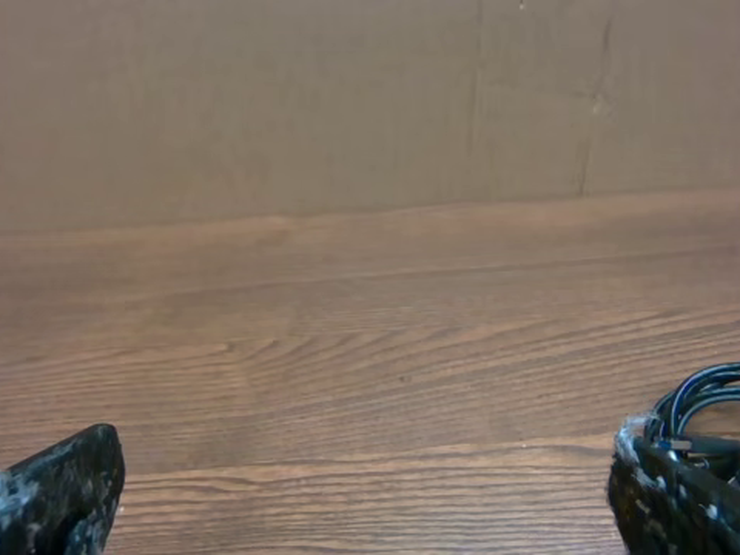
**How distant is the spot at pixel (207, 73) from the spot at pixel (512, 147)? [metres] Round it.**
Approximately 0.36 m.

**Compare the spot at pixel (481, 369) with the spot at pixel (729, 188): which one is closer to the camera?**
The spot at pixel (481, 369).

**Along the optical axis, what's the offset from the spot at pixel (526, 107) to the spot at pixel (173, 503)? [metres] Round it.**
Approximately -0.30 m.

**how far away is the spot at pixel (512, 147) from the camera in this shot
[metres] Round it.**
Approximately 0.60 m.

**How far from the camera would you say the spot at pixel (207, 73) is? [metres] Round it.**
Approximately 0.54 m.

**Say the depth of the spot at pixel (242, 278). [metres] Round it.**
Approximately 0.49 m.

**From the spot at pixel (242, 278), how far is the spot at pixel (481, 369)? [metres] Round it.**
Approximately 0.25 m.

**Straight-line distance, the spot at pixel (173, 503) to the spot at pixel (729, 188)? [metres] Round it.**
Approximately 0.70 m.

